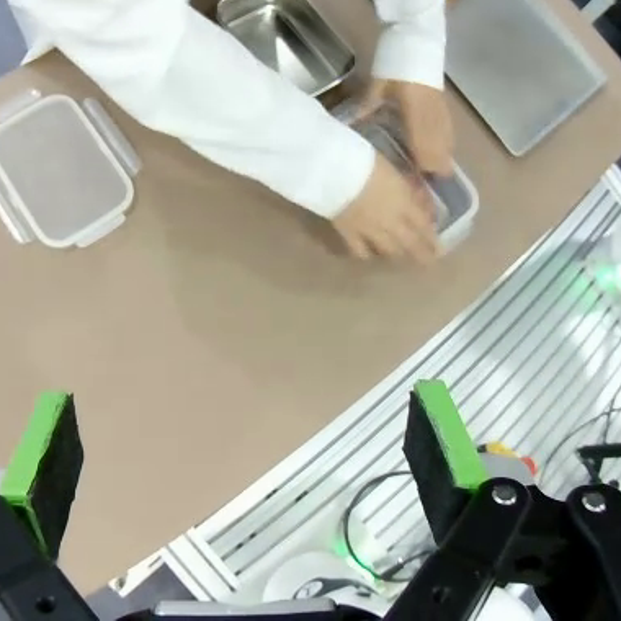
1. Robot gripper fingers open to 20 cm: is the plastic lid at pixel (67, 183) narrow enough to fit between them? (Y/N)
Y
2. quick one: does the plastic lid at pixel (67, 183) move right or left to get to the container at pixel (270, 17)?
Right
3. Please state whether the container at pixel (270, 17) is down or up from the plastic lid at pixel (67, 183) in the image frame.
Up
